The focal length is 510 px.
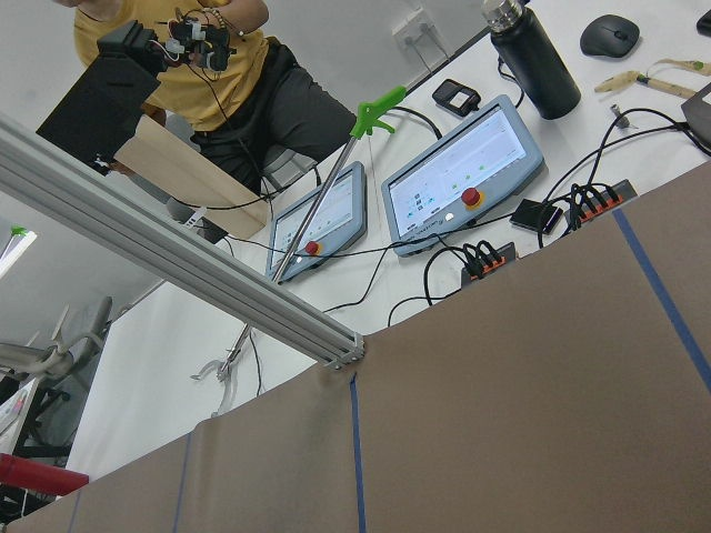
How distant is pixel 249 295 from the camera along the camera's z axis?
24.48 inches

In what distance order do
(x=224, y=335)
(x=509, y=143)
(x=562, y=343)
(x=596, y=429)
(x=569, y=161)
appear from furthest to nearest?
(x=224, y=335) → (x=509, y=143) → (x=569, y=161) → (x=562, y=343) → (x=596, y=429)

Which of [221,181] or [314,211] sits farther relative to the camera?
[221,181]

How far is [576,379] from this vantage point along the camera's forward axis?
521 millimetres

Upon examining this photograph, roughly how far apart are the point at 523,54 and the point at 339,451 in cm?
63.3

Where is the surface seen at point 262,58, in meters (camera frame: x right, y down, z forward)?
(-0.288, -0.633, 1.574)

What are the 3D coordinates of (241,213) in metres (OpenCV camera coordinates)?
(-0.303, -0.134, 1.352)

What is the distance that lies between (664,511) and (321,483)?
40.5 centimetres

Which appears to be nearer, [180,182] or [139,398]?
[180,182]

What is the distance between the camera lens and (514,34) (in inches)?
29.55

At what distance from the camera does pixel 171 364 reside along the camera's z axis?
1352 mm

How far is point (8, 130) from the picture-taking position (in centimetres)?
45.1

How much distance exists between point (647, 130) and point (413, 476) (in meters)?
0.57

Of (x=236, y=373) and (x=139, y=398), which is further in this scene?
(x=139, y=398)

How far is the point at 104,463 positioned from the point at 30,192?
1.08 meters

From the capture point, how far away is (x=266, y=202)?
4.603ft

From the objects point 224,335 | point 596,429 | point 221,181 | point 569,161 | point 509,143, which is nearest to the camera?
point 596,429

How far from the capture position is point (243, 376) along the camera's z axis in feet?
3.64

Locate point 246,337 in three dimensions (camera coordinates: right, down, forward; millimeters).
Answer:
(-247, 161, 1145)

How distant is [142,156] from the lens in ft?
3.97

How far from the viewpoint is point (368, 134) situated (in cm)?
125.4

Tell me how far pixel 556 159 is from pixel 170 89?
1.21m

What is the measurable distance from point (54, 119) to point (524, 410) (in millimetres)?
1135
